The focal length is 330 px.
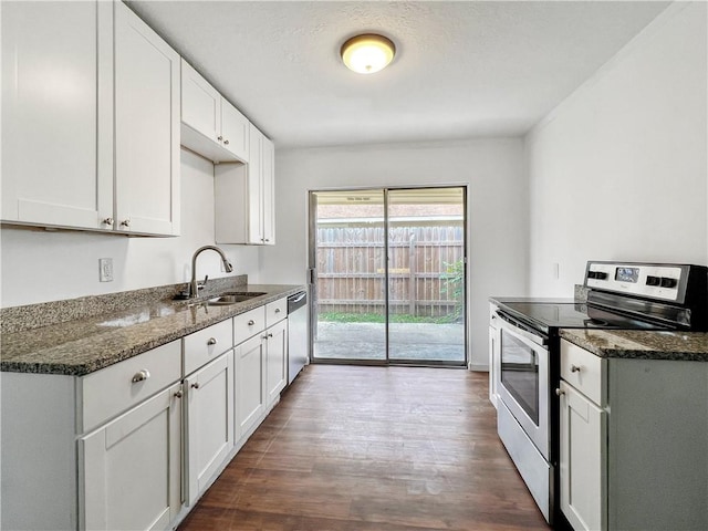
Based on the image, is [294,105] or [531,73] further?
[294,105]

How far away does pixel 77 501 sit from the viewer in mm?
987

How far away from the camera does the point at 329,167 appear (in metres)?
3.67

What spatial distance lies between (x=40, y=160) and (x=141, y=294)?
102 centimetres

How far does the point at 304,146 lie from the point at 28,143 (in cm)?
270

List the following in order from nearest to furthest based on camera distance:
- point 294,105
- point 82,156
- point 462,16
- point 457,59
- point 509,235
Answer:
1. point 82,156
2. point 462,16
3. point 457,59
4. point 294,105
5. point 509,235

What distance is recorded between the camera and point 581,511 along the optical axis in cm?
130

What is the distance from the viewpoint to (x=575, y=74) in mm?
2209

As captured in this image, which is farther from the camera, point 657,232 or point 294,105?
point 294,105

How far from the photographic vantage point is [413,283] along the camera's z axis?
12.1ft

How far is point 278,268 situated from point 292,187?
918 mm

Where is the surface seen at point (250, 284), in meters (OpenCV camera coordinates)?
(-1.09, 0.20, 3.53)

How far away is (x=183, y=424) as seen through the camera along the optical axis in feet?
4.70

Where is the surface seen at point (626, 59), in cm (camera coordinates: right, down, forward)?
(156, -118, 190)

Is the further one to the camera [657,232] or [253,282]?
[253,282]

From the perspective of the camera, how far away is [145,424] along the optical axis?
1.22 meters

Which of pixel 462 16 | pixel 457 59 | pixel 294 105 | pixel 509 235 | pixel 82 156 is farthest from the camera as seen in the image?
pixel 509 235

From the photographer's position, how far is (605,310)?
1854 millimetres

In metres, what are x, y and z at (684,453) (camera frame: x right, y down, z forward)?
(1.14, 0.65, 1.15)

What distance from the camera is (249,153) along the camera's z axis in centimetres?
285

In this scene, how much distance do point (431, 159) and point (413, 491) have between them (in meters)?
2.95

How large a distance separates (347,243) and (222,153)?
1.66 metres

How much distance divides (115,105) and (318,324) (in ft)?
9.24
